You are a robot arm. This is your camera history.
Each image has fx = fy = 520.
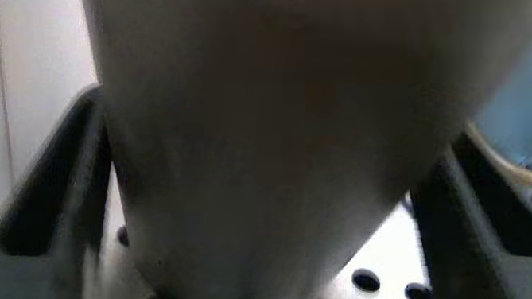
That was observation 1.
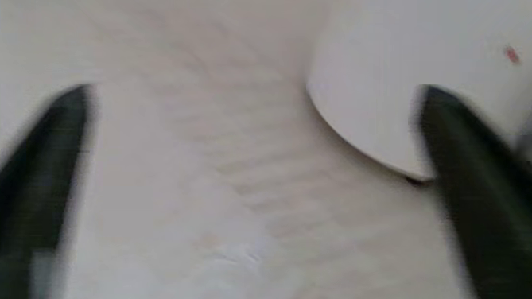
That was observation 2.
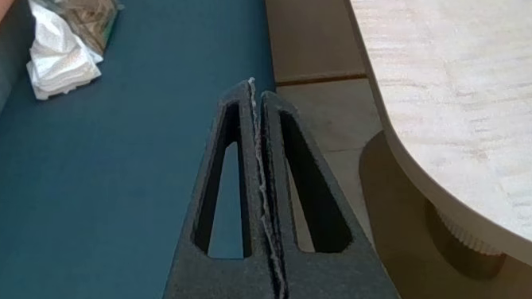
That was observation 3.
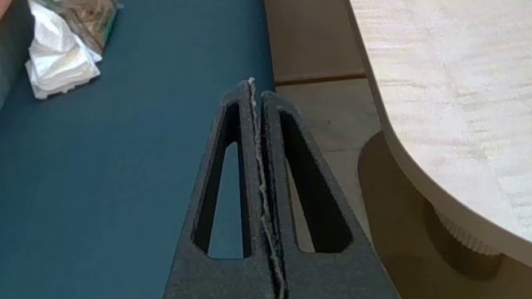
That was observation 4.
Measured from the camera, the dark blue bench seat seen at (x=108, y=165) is 85.9 cm away.
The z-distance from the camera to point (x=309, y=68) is 177.1 cm.
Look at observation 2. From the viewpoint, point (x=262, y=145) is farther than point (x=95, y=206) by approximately 8.7 cm.
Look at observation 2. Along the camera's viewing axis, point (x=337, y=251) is 40.0 cm out.
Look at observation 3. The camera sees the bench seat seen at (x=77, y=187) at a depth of 82.6 cm.
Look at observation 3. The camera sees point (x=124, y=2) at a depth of 130.4 cm.
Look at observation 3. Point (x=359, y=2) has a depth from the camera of 55.2 cm.
